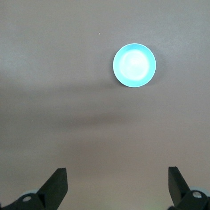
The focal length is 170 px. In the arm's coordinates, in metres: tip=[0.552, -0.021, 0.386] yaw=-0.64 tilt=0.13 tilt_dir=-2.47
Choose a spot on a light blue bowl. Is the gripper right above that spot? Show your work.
Light blue bowl: at (134, 65)
Spot straight below the gripper: (128, 97)
Gap right in the image ≈ 0.019 m
Gap up in the image ≈ 0.097 m
Image right, in the arm's axes = (cos(yaw), sin(yaw)) = (cos(-0.64), sin(-0.64)) = (0.802, -0.597)
Image up, in the arm's axes = (-sin(yaw), cos(yaw)) = (0.597, 0.802)
Move = gap right * image right + gap up * image up = 0.019 * (0.802, -0.597) + 0.097 * (0.597, 0.802) = (0.073, 0.066) m
New position = tip + move = (0.552, -0.021) + (0.073, 0.066) = (0.625, 0.045) m
Distance to move = sqrt(0.073^2 + 0.066^2) = 0.098 m
Lined up (within 0.02 m)? 0.098 >= 0.02, so no
